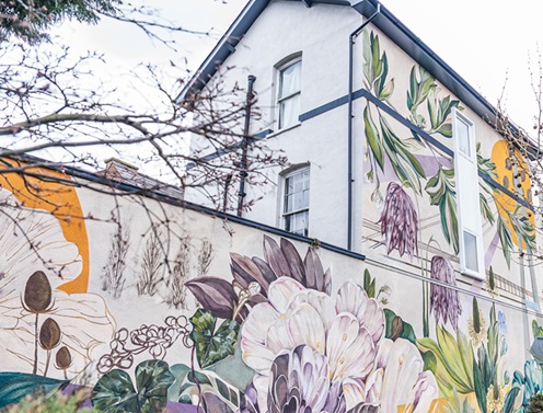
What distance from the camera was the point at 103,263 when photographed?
6575mm

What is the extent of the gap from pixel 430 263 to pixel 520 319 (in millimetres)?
5421

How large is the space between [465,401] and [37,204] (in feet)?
34.3

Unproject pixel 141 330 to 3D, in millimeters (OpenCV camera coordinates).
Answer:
(-1652, 1576, 6730)

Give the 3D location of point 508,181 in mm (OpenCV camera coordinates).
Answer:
(7554, -800, 16917)

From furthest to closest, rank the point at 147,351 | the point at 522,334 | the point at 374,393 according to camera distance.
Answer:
the point at 522,334, the point at 374,393, the point at 147,351

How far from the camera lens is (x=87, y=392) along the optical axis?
291cm

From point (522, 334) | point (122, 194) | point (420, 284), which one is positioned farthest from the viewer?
point (522, 334)

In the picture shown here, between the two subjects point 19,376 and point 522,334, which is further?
point 522,334

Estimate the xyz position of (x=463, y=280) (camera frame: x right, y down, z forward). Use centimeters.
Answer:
(480, 186, 1319)

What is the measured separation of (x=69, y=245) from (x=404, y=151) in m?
8.17

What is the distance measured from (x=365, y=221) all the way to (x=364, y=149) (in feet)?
4.96

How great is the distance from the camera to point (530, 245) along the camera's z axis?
1716 centimetres

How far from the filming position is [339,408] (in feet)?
29.3

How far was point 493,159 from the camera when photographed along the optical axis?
16280 mm

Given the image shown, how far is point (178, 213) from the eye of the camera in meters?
7.32

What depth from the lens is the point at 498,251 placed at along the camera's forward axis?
15.3 metres

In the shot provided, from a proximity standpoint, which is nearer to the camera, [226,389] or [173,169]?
[173,169]

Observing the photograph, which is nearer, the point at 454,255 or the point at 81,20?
the point at 81,20

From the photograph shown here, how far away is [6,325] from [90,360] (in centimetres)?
103

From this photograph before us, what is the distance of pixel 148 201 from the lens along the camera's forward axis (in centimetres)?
714

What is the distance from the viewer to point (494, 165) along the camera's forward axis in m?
16.2

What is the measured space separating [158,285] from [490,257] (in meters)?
10.9
